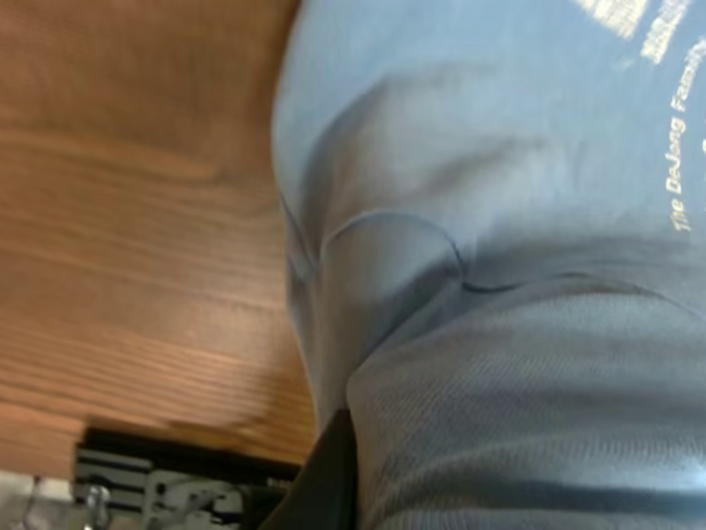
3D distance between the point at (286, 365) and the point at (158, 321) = 8.4cm
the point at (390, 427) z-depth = 8.2cm
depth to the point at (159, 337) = 30.5cm
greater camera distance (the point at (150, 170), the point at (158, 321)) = the point at (158, 321)
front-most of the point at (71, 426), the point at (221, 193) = the point at (221, 193)
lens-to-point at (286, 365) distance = 31.5cm
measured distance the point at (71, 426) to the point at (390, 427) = 33.3cm
